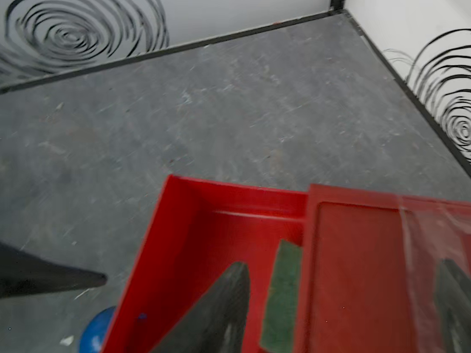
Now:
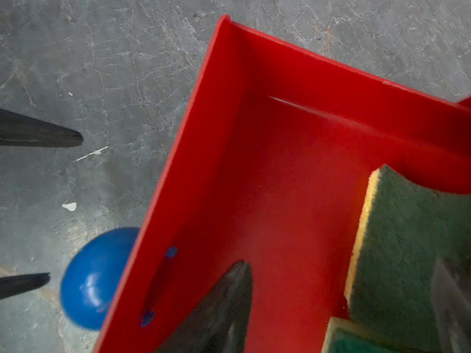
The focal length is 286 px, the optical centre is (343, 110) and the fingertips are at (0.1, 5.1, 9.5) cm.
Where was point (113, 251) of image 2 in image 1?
[105, 321]
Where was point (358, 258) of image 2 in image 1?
[266, 304]
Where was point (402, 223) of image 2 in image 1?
[293, 274]
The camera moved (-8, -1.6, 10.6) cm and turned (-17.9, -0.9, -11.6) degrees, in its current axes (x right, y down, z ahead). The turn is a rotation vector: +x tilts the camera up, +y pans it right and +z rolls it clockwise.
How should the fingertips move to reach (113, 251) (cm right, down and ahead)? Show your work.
Same point in image 1: (105, 321)
Lens distortion: small, but non-square pixels can throw off triangulation
Depth by eye ≈ 10.0 cm
Right of the camera ≈ -8.0 cm
Down from the camera ≈ 4.6 cm
From the fingertips = (right, down, depth) − fingertips = (-8.0, 4.6, 10.0) − (0.1, 5.1, 9.5) = (-8.1, -0.5, 0.5) cm
Between the fingers? no
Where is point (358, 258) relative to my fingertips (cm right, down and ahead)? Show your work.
Same point in image 1: (266, 304)
Lens distortion: small
With the camera's turn undone = (266, 304) rotated by (17.9, 0.9, 11.6) degrees = (256, 178)
Disparity in x = 256 − 358 = -102 px
Pixels from centre = 256 − 343 = -87 px
Depth = (focal length × move right − pixels from centre × move ahead) / disparity = (286 × (-8) − (-87) × 10.6) / (-102) = (-2288 − (-922.2)) / (-102) = -1365.8 / (-102) = 13.4 cm
Right of the camera ≈ 0.7 cm
Down from the camera ≈ 6.5 cm
From the fingertips = (right, down, depth) − fingertips = (0.7, 6.5, 13.4) − (0.1, 5.1, 9.5) = (0.6, 1.4, 3.9) cm
Between the fingers? no
